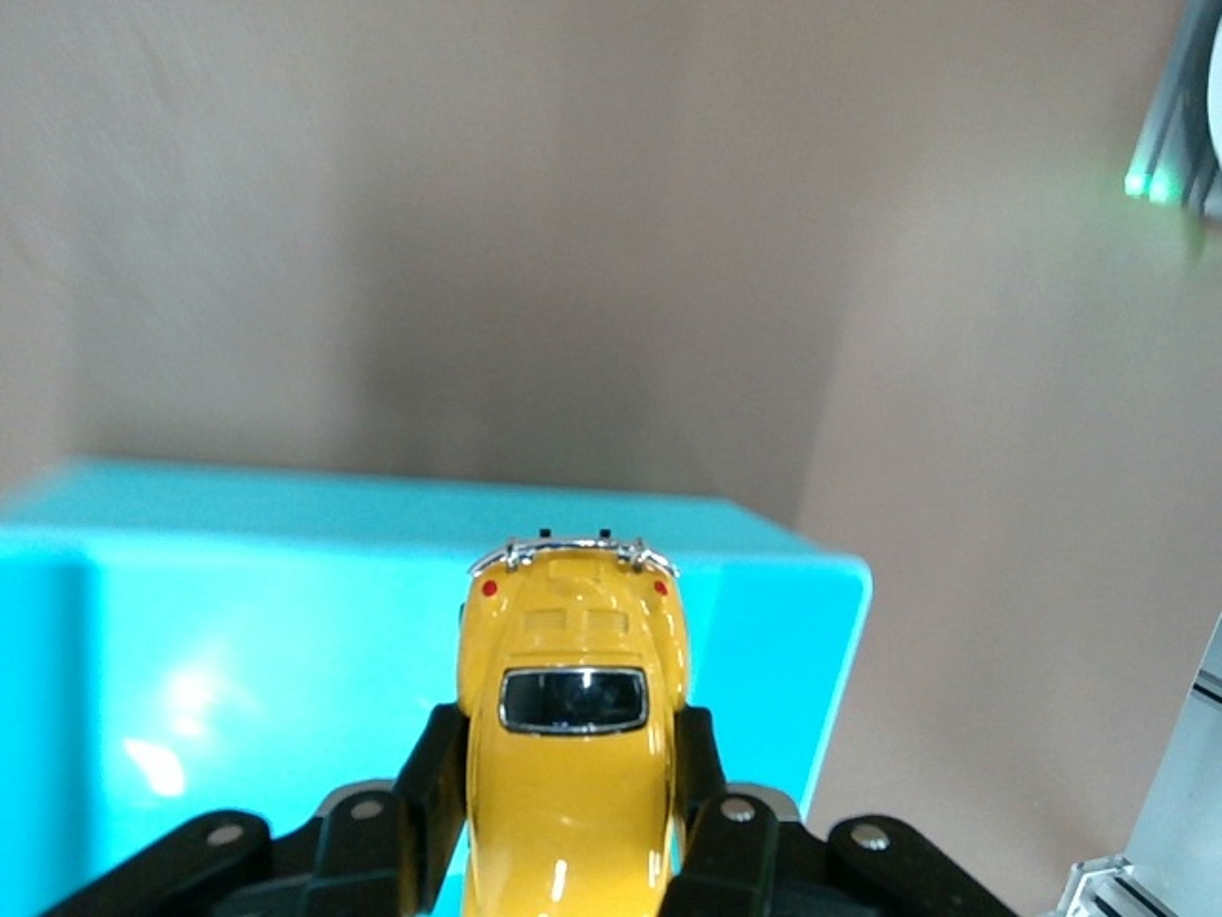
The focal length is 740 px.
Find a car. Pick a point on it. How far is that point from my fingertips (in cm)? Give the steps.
Where the fingertips would meet: pixel (570, 746), depth ≈ 16.4 cm
Car: pixel (573, 725), depth ≈ 13.2 cm
Forward = object depth - fingertip depth = 13.2 - 16.4 = -3.2 cm
Right of the fingertips ≈ 0.3 cm
Down from the fingertips ≈ -1.6 cm
Total distance = sqrt(forward^2 + right^2 + down^2) = sqrt((-3.2)^2 + 0.3^2 + (-1.6)^2) = 3.6 cm
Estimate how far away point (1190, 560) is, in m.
0.547
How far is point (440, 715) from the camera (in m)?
0.152
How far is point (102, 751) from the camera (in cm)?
30.1
